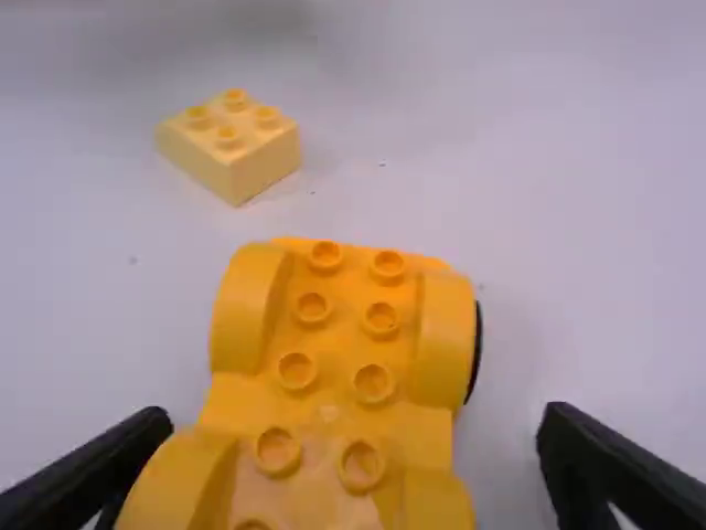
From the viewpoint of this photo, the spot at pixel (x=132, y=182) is 16 cm away.
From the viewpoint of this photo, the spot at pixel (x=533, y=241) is 15 cm away.
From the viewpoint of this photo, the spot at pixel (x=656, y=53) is 25 cm away.
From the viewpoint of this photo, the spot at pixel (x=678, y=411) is 11 cm away.
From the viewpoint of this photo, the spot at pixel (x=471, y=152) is 18 cm away.
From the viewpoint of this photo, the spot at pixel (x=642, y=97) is 22 cm away.
